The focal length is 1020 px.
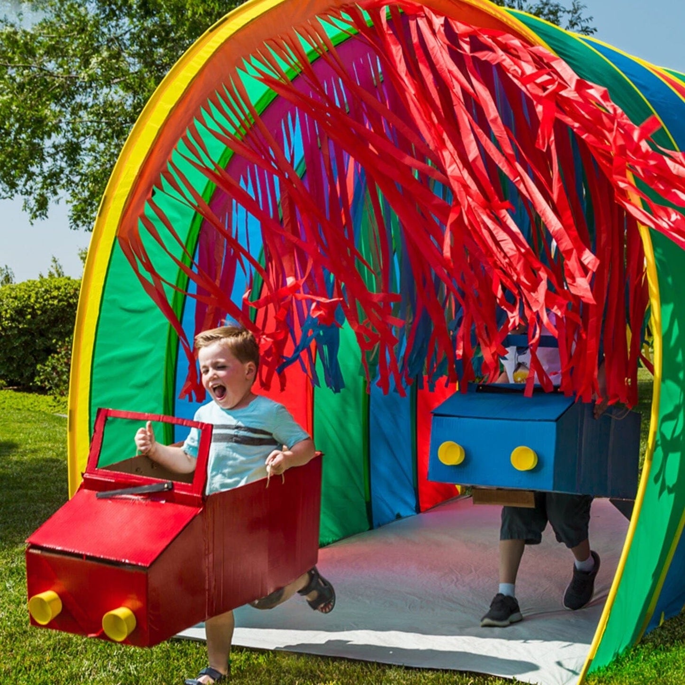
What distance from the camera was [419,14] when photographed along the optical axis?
10.9 ft

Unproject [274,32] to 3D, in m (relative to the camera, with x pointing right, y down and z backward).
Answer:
(-0.24, -1.09, -3.58)

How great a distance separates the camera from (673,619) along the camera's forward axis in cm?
367

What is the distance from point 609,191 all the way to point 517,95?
475 mm

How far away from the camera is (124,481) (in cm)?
294

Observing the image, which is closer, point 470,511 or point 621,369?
point 621,369

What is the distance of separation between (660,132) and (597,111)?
76cm

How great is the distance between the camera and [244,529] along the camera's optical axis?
10.3 feet

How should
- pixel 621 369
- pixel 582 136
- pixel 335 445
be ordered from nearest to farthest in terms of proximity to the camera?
pixel 582 136 → pixel 621 369 → pixel 335 445

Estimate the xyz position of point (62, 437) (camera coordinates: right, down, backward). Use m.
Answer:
(-2.54, 0.86, -9.21)

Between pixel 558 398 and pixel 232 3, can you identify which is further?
pixel 232 3

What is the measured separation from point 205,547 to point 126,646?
0.91m

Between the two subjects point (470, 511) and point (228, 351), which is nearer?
point (228, 351)

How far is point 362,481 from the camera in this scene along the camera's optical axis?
5.41m

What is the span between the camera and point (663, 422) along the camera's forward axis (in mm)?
3113

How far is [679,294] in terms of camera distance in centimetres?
313

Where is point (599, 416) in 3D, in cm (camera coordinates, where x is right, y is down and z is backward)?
(90, 26, -355)

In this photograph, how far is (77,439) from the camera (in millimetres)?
4047

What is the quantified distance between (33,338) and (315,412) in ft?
27.6

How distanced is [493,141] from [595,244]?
0.70 meters

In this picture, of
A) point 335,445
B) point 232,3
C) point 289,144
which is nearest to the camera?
point 289,144

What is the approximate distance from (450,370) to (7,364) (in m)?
10.0

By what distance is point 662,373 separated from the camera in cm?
306
